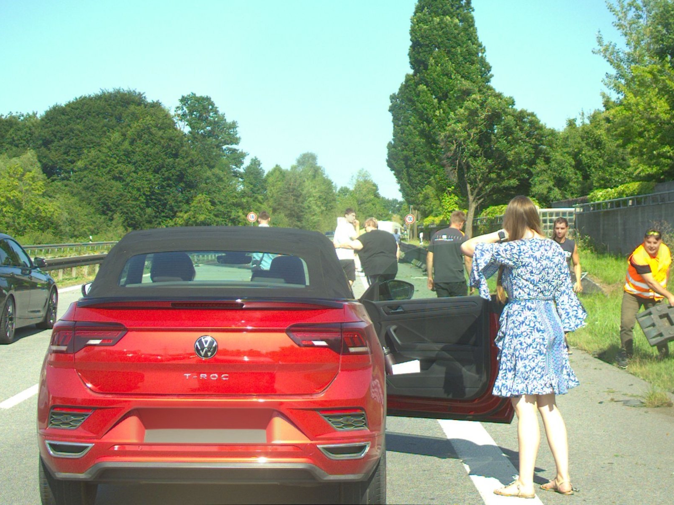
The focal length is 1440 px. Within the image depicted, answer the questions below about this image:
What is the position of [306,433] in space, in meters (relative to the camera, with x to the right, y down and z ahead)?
(-0.14, 0.85, 6.82)

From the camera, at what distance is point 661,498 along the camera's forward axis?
8330 millimetres

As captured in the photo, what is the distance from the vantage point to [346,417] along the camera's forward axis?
6.90 meters

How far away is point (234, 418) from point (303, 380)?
1.23ft

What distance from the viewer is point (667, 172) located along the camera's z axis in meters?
39.6

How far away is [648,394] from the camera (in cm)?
1363

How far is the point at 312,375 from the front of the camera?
22.4 feet

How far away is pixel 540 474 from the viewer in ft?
26.6

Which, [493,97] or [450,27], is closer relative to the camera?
[493,97]

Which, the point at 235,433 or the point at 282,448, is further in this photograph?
the point at 282,448

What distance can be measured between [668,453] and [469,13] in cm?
5617

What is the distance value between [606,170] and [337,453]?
46.1m

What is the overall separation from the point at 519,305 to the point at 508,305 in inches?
2.9

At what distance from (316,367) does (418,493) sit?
5.80ft

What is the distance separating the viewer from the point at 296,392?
6907 millimetres

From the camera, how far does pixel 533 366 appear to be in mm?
8075

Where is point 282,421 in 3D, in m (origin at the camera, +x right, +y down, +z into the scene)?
(-0.26, 0.79, 6.84)

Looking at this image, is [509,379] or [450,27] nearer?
[509,379]

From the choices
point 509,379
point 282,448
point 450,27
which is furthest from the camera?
point 450,27

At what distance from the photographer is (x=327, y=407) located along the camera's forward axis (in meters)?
6.85

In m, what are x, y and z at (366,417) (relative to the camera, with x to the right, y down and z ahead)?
(0.14, 0.79, 6.95)

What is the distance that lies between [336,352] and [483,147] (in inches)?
1854

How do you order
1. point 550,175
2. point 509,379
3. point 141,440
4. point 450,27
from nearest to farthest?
1. point 141,440
2. point 509,379
3. point 550,175
4. point 450,27
